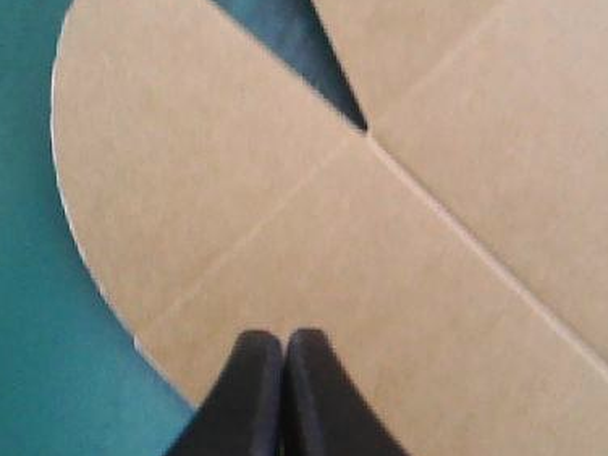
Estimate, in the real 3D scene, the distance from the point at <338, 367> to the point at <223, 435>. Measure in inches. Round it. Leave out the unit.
1

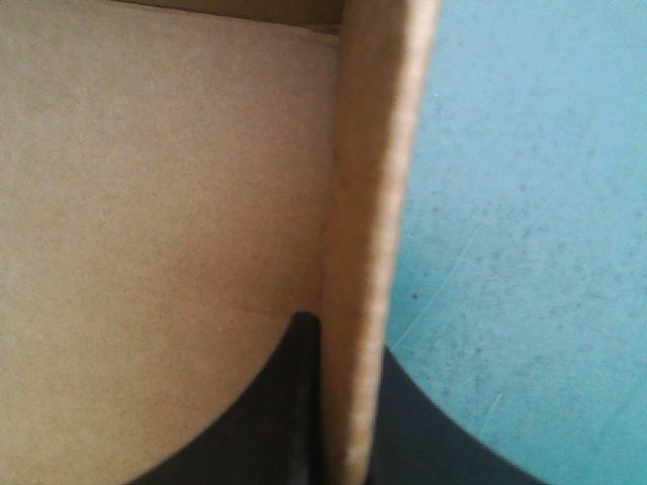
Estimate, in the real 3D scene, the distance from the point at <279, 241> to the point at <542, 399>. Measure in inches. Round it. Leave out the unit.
5

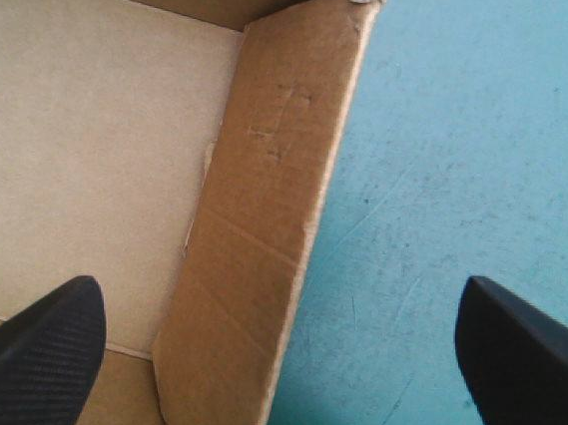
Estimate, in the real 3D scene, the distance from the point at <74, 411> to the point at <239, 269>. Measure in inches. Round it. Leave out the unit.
3

